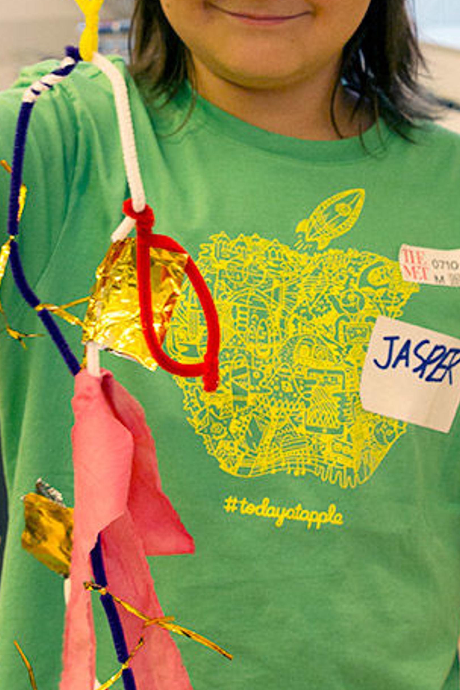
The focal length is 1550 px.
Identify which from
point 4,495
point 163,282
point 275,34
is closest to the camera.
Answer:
point 163,282

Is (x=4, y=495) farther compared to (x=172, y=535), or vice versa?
(x=4, y=495)

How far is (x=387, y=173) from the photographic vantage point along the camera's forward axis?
0.97 m

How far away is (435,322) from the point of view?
3.14 ft

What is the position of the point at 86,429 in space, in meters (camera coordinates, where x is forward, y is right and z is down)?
(0.68, -0.06, 0.04)

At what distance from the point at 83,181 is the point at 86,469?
30 centimetres

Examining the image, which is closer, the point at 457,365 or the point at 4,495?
the point at 457,365

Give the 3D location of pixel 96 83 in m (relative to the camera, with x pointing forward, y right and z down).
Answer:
(0.98, -0.09, -0.17)

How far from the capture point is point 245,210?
0.94 m

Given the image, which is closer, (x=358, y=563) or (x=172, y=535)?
(x=172, y=535)

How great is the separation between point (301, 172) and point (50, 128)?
16 cm

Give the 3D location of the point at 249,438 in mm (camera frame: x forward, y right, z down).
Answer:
(922, 12, 55)

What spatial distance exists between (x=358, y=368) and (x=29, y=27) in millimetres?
3211

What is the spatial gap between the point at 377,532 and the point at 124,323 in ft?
1.00

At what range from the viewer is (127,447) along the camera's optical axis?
68cm

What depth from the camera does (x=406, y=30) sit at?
3.41 ft

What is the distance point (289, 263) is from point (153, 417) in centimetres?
12

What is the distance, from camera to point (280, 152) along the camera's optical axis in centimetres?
96

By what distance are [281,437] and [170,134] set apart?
0.67 ft

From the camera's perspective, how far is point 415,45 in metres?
1.04

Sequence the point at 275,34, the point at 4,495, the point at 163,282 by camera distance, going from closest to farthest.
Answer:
the point at 163,282
the point at 275,34
the point at 4,495

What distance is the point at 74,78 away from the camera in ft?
3.23

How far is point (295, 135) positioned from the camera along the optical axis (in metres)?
0.97
